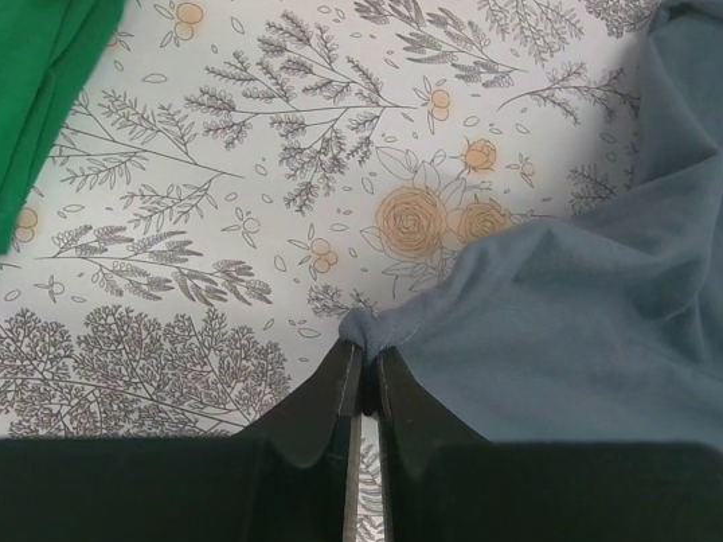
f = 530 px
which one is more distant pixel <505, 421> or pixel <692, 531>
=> pixel <505, 421>
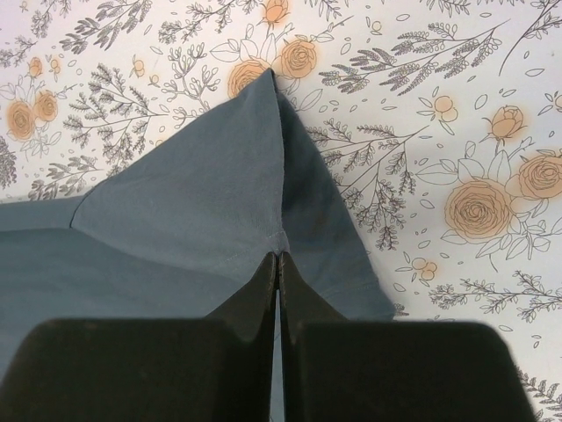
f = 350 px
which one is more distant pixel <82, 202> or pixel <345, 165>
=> pixel <82, 202>
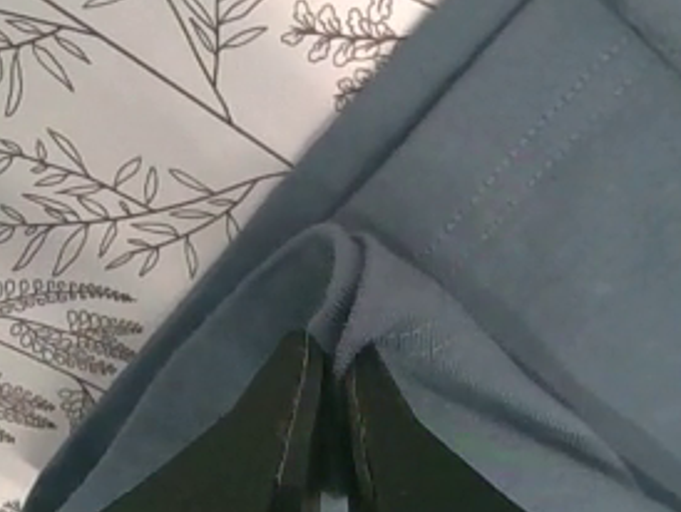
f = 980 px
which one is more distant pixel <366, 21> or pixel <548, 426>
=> pixel <548, 426>
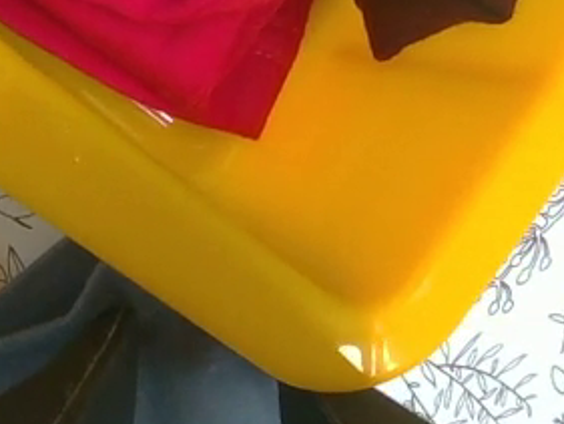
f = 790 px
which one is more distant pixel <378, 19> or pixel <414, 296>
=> pixel <378, 19>
